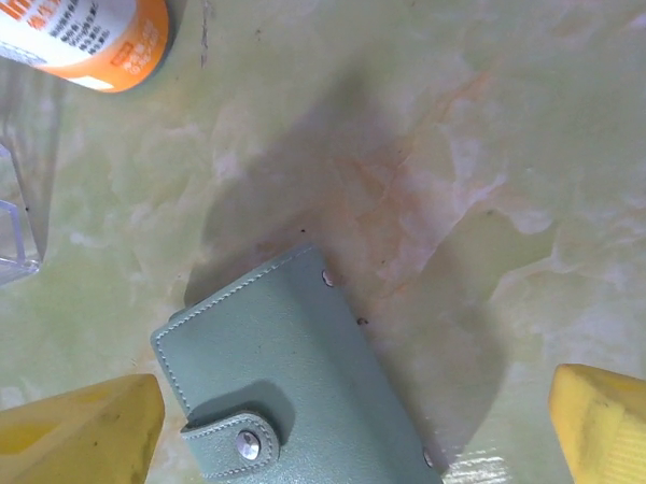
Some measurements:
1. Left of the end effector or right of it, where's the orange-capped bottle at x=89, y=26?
left
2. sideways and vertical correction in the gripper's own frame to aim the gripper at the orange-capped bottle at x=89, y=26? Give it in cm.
left by 8.8 cm, then up by 7.5 cm
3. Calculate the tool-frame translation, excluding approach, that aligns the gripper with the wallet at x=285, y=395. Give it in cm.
left by 2.3 cm, then down by 4.2 cm
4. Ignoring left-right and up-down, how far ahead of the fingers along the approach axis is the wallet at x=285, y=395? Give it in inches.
1.5 in
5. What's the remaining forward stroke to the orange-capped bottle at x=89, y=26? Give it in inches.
3.3 in
